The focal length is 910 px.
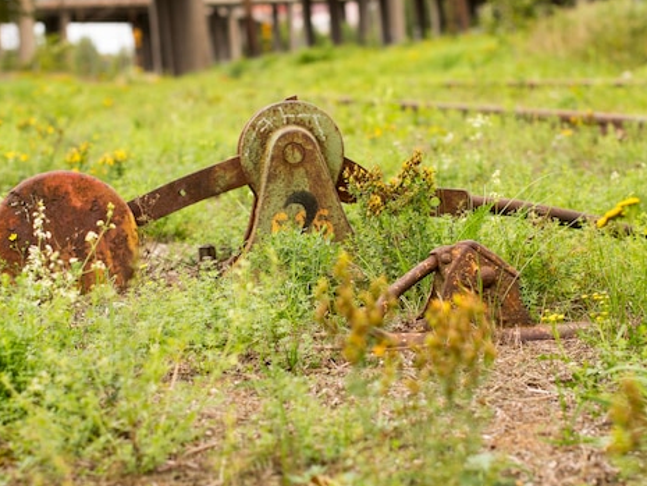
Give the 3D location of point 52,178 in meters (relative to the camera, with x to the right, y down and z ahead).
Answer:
(-1.15, -0.27, 3.84)

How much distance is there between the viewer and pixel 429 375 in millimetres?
2716

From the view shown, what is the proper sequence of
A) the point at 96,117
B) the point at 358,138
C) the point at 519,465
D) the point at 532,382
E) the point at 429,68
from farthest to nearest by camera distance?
the point at 429,68
the point at 96,117
the point at 358,138
the point at 532,382
the point at 519,465

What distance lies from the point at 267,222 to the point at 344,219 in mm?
346

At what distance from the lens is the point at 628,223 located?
4454 mm

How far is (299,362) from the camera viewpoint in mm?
3143

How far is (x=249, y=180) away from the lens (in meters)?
4.06

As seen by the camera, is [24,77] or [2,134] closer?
[2,134]

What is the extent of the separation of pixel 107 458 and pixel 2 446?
384 mm

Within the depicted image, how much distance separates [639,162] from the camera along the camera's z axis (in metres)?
6.34

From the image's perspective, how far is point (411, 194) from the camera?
3.81 metres

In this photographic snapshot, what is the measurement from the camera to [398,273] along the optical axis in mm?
3816

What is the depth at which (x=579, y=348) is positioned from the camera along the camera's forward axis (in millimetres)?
3294

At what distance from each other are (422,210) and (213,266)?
96cm

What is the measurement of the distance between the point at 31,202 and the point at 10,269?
0.30 metres

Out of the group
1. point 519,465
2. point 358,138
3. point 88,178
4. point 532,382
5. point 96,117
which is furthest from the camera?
point 96,117

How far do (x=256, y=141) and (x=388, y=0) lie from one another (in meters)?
39.1

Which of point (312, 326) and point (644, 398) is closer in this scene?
point (644, 398)

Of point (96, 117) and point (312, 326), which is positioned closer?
point (312, 326)

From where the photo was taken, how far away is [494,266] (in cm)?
347

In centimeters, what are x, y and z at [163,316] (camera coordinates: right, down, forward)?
(-57, 26, 323)

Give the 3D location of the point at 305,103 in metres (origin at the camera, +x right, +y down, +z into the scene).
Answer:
(-0.08, -0.61, 3.95)

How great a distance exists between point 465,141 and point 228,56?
70.7m
